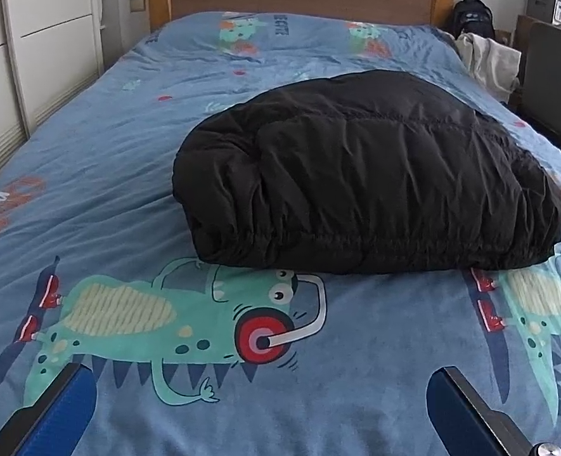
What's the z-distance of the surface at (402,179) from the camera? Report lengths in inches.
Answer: 15.9 in
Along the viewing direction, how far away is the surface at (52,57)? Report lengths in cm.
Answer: 133.3 cm
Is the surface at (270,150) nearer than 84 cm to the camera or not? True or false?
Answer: true
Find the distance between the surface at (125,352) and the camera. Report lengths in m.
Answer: 0.355 m
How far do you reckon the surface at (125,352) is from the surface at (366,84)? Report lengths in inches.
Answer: 18.5 in
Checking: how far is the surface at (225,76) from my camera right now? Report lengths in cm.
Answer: 118.3 cm
